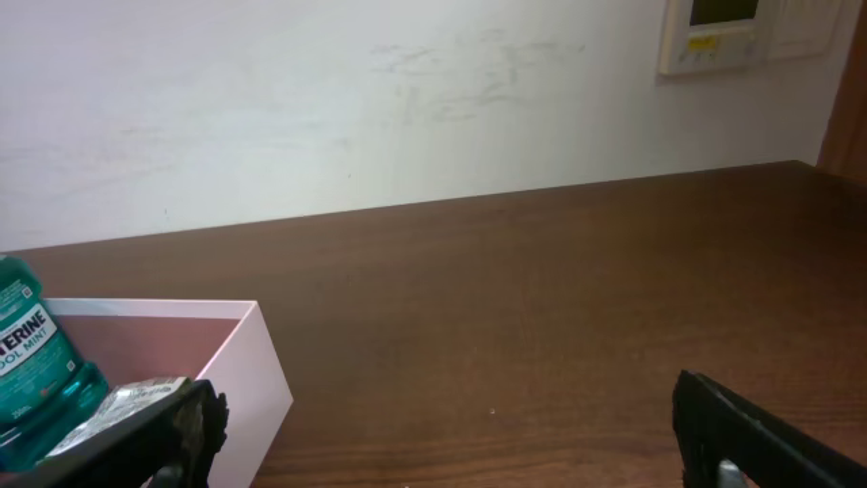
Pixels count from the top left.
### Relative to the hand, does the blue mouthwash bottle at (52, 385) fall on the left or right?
left

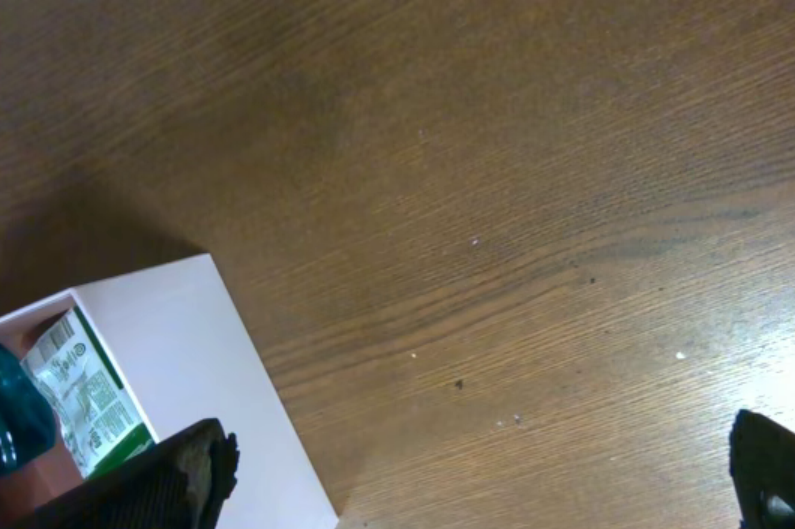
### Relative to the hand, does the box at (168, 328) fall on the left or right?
left

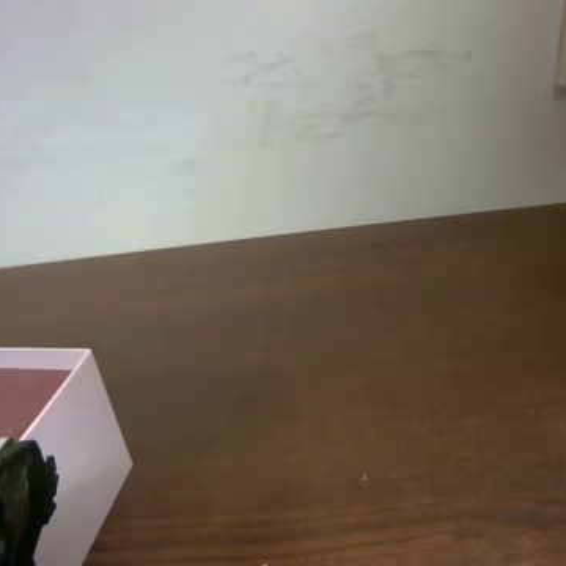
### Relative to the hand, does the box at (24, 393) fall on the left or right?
left

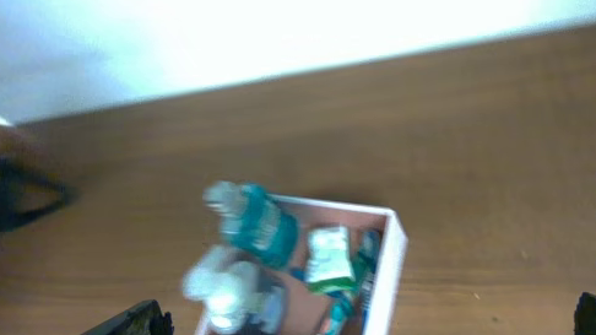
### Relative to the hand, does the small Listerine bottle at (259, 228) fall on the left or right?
left

